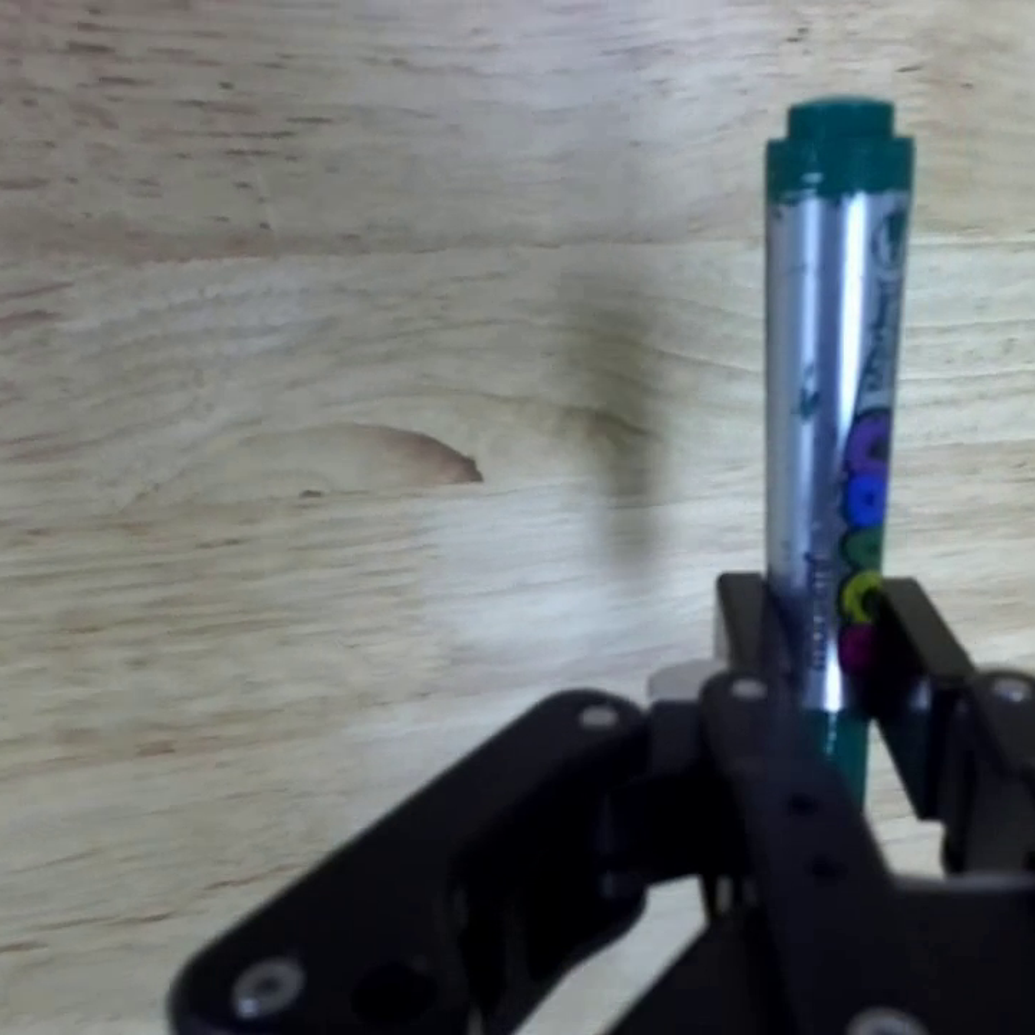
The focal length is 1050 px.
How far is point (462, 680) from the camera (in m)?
0.249
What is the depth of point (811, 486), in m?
0.157
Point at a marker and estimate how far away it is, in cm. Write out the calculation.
Position in the image: (834, 374)
Edge pixels: (765, 445), (890, 448)
Apparent size = sqrt((890 - 765)^2 + (448 - 445)^2) = 125 px
True size ≈ 1.8 cm
Distance from the camera = focal length * true size / apparent size = 1050 * 1.8 / 125 = 15.1 cm
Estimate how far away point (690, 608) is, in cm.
25.5
